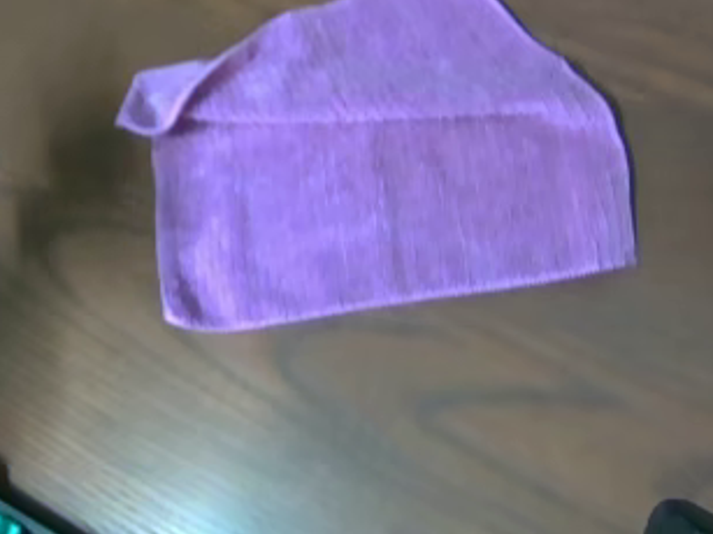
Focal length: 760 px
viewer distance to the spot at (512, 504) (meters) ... 0.423
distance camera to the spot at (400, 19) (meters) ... 0.532
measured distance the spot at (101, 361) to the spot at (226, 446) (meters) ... 0.111
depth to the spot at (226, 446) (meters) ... 0.463
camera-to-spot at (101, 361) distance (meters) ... 0.499
